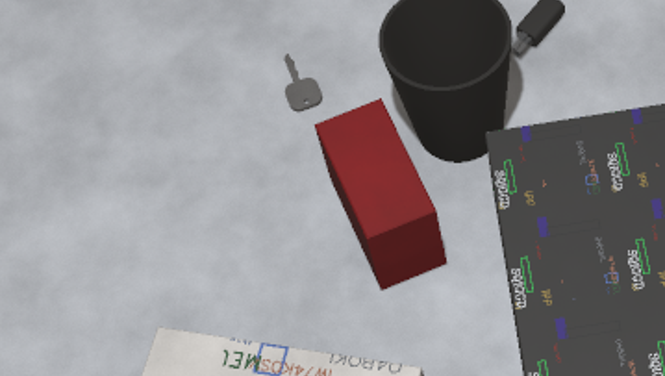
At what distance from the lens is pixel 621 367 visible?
0.967m

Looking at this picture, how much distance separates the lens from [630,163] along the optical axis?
3.412 feet

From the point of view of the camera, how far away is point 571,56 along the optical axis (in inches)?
46.74

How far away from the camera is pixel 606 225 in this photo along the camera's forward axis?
1.020 metres

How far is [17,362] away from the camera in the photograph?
44.31 inches

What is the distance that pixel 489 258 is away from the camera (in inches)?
43.71

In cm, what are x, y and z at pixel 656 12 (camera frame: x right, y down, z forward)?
(23.2, -12.7, 119.6)

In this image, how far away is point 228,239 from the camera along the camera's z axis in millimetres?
1150

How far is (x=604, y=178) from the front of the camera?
103.7 centimetres

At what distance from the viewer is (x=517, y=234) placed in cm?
102.6
